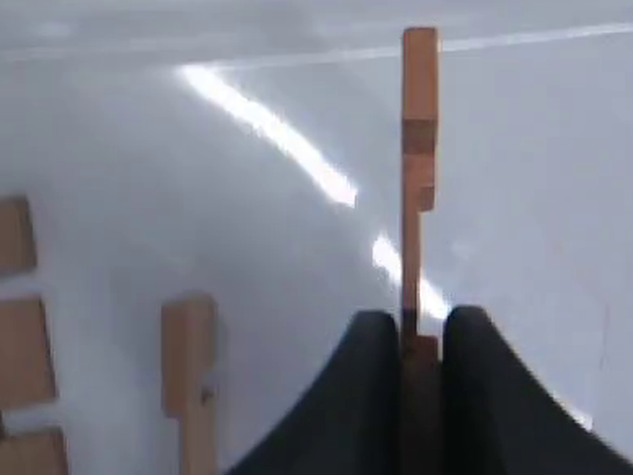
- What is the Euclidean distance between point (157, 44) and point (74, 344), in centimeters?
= 7.2
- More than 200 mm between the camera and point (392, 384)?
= Nope
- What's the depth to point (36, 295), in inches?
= 7.5
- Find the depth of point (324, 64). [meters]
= 0.194
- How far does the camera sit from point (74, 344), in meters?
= 0.192
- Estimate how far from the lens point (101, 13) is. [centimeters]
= 18.9
